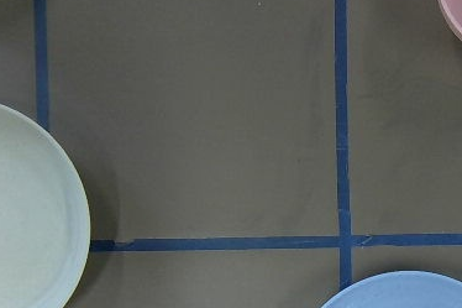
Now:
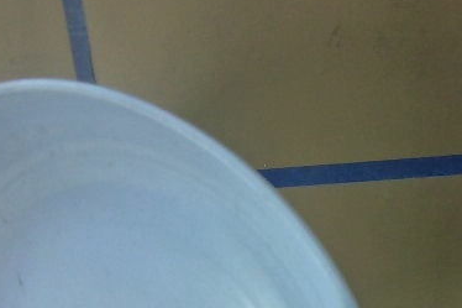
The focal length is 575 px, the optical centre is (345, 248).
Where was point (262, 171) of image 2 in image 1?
[440, 234]
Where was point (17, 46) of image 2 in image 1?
[303, 152]
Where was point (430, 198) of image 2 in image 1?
out of view
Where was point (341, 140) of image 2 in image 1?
out of view
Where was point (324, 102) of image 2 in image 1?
out of view
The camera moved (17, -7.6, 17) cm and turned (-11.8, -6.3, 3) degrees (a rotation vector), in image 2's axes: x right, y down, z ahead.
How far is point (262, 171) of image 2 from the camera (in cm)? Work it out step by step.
Same point in image 1: (440, 234)
Lens distortion: small
Corrected for the turn = (440, 234) rotated by (11.8, 6.3, -3) degrees = (506, 104)
Parallax in x = 506 - 262 = 244 px
Pixels from centre = 506 - 345 = 161 px
Depth = (focal length × move right - pixels from centre × move ahead) / parallax = (575 × 17 - 161 × 17) / 244 = (9775 - 2737) / 244 = 7038 / 244 = 28.8 cm
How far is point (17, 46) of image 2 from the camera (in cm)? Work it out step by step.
Same point in image 1: (303, 152)
Lens distortion: small
Corrected for the turn = (303, 152) rotated by (11.8, 6.3, -3) degrees = (357, 25)
Parallax in x = 357 - 17 = 340 px
Pixels from centre = 357 - 345 = 12 px
Depth = (focal length × move right - pixels from centre × move ahead) / parallax = (575 × 17 - 12 × 17) / 340 = (9775 - 204) / 340 = 9571 / 340 = 28.1 cm
